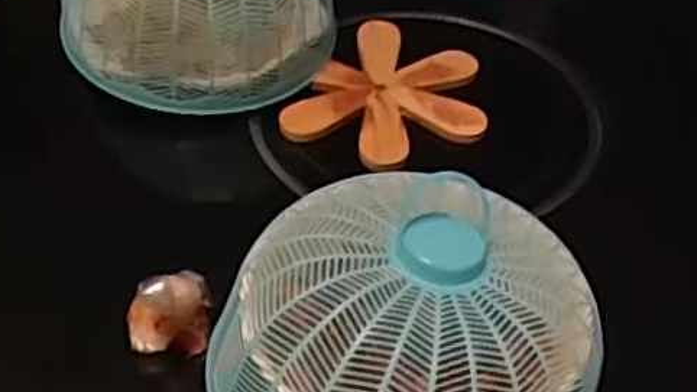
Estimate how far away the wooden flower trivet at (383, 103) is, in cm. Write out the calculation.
Endpoints: (277, 119), (487, 118)
Real span ≈ 16.3 cm
Span in pixels = sqrt((487 - 277)^2 + (119 - 118)^2) = 210 px
Focal length ≈ 870 px
Depth = focal length * real span / span in pixels = 870 * 16.3 / 210 = 67.5 cm
